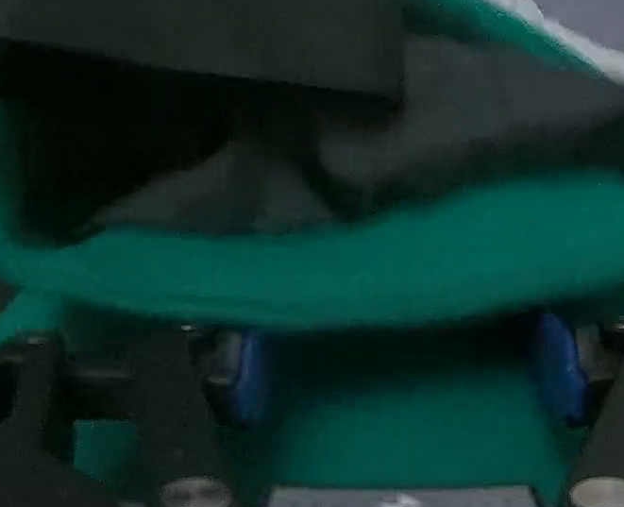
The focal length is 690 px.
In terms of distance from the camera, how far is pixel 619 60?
342 millimetres

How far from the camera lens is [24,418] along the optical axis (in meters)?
0.078

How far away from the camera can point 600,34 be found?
0.355 metres

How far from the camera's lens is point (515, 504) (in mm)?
59

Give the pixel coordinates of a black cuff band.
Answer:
(185, 7)

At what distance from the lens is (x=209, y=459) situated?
7.0 centimetres

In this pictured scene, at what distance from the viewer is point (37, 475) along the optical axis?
0.208 feet

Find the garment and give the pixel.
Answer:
[487, 242]

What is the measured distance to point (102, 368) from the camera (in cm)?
9.3
